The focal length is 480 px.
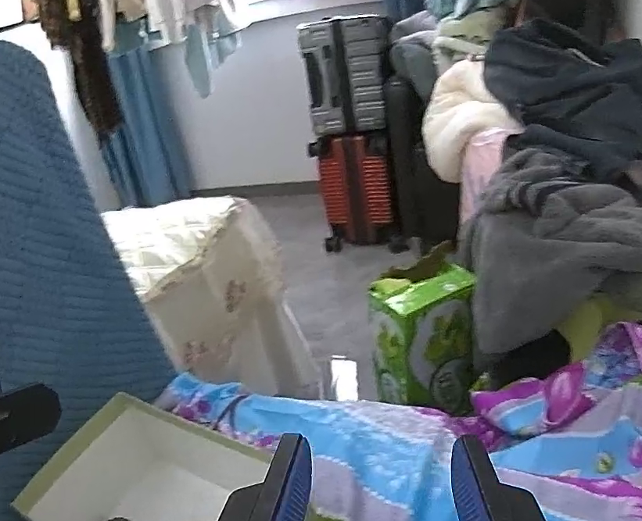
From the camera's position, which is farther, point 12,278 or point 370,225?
point 370,225

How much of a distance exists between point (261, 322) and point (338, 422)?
438mm

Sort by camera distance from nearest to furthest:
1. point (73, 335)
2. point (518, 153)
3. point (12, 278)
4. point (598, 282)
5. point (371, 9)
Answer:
point (12, 278), point (73, 335), point (598, 282), point (518, 153), point (371, 9)

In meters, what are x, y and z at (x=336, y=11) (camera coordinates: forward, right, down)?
(1.868, 0.040, -1.076)

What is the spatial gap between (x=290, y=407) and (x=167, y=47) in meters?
2.236

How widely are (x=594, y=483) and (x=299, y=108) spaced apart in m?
2.105

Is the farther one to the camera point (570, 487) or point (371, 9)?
point (371, 9)

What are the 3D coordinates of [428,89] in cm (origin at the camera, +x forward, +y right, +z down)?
(132.9, 30.3, -51.1)

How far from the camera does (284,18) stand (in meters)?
1.991

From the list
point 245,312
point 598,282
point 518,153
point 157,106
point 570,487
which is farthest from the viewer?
point 157,106

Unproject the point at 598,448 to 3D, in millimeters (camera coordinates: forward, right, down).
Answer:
(476, 333, 221)

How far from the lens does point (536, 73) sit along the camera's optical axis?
2.751ft

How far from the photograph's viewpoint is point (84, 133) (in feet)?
7.081

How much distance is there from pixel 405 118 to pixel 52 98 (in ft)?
3.712

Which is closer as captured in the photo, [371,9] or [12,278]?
[12,278]

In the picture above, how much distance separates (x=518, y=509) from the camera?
0.077 m

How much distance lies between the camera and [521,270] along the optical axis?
25.24 inches

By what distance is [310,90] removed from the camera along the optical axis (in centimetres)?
152.2

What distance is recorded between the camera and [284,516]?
0.083 meters

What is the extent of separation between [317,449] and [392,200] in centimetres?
125.9

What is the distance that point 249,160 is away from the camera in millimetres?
2450

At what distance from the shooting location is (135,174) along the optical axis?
95.03 inches

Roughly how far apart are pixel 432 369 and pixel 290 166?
5.654 feet
